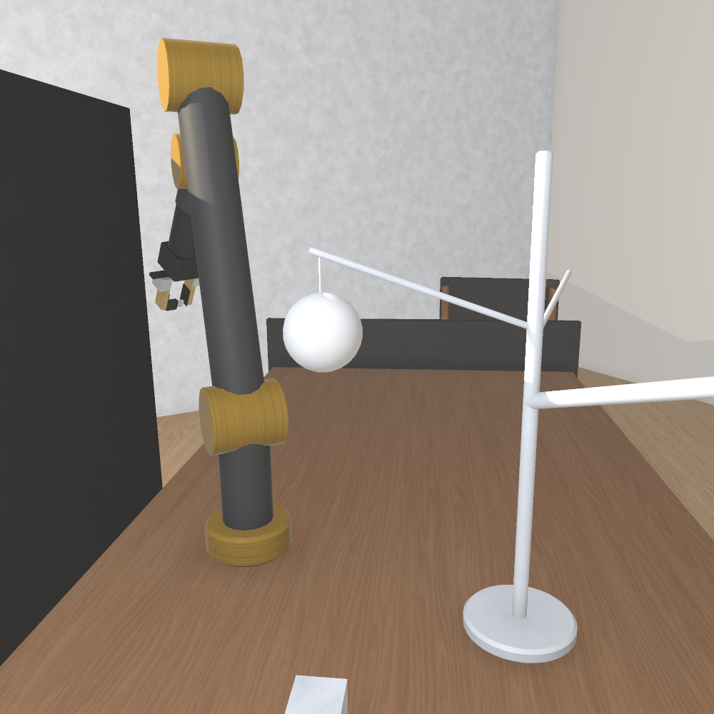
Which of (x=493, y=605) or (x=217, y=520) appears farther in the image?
(x=217, y=520)

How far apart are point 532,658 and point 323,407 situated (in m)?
0.74

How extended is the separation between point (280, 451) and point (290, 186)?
281.7cm

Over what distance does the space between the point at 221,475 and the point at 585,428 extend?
2.209ft

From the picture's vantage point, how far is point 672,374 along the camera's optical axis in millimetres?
3832

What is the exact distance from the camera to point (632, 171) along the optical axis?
3.90m

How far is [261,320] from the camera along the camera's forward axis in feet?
12.12

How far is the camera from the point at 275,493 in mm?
884

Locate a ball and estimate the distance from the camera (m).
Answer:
[322, 332], 0.500 m

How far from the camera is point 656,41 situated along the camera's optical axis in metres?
3.66

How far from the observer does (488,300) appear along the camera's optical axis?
93.01 inches

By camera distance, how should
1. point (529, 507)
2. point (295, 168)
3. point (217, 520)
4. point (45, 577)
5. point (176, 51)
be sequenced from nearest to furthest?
point (529, 507)
point (176, 51)
point (217, 520)
point (45, 577)
point (295, 168)

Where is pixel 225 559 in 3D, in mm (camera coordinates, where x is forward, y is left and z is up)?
(706, 142, -219)

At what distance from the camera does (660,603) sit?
0.64 meters

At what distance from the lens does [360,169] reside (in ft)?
12.46

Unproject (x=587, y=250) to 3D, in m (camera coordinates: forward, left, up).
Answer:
(4.269, -1.510, 0.698)

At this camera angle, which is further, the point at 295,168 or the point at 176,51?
the point at 295,168

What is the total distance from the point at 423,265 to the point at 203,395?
3545 millimetres
